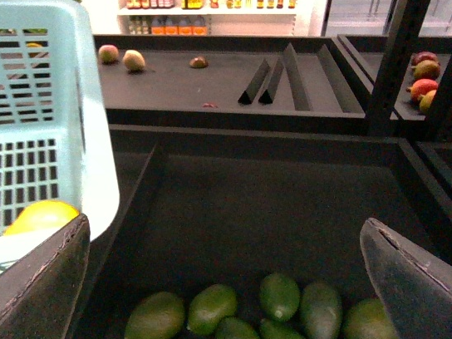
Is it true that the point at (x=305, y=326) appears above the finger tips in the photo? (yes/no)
No.
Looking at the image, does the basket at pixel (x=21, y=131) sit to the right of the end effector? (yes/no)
No
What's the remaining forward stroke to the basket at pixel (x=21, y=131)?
Still 31.4 cm.
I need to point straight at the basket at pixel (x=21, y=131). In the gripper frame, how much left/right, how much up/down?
It's 24.2 cm left and 12.2 cm down in the gripper's frame.
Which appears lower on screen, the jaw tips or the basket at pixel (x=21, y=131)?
The jaw tips are lower in the camera image.
